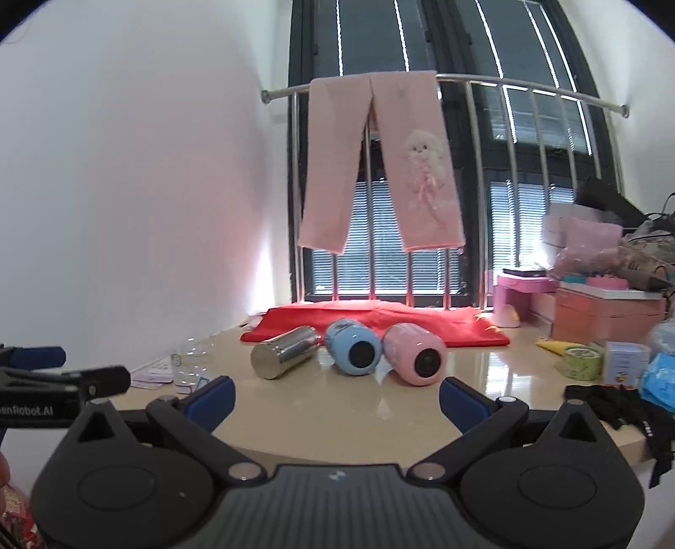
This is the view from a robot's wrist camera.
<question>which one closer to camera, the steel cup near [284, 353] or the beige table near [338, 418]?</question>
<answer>The beige table is nearer.</answer>
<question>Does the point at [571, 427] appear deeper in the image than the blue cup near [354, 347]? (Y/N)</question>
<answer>N</answer>
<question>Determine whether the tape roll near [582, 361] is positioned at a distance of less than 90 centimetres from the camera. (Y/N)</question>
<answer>Y</answer>
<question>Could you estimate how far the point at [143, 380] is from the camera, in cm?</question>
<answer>I'd say 48.6 centimetres.</answer>
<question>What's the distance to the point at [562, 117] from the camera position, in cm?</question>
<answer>The point at [562, 117] sits about 87.5 centimetres away.</answer>
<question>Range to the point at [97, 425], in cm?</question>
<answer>About 6.5 centimetres.</answer>
